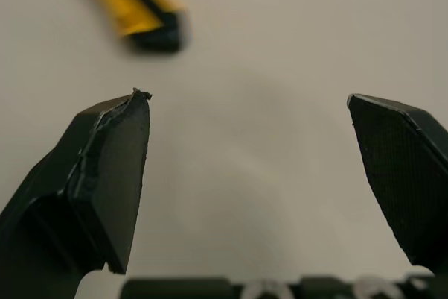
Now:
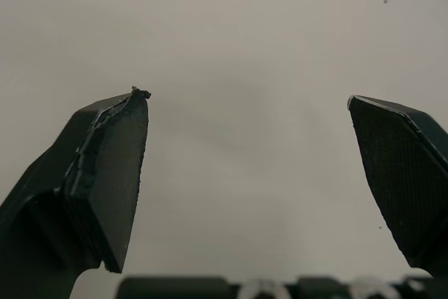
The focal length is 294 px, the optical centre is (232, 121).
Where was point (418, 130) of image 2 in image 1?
on the gripper
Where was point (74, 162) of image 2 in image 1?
on the gripper
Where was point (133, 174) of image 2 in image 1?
on the gripper
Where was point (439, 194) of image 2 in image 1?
on the gripper
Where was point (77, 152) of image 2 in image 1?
on the gripper
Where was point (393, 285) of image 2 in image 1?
on the gripper
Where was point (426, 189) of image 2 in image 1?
on the gripper
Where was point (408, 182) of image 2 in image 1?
on the gripper
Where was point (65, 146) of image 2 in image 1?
on the gripper
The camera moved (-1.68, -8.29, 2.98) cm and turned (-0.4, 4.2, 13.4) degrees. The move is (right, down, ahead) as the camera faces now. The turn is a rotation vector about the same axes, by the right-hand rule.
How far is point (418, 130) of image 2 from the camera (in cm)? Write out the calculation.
Same point in image 1: it moves with the camera, so can't triangulate
Depth by eye ≈ 6.6 cm
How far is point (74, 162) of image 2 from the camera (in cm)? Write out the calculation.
Same point in image 1: it moves with the camera, so can't triangulate
Depth by eye ≈ 5.8 cm
